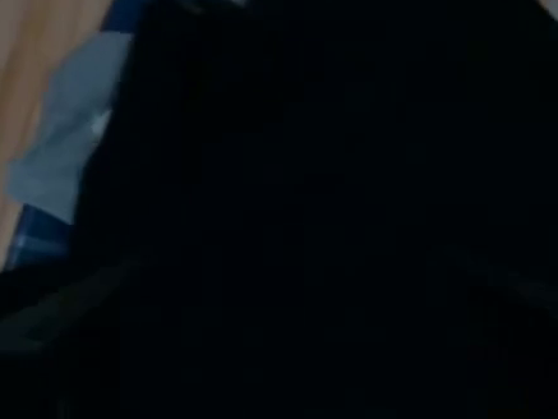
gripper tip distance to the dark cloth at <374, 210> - 0.082 m
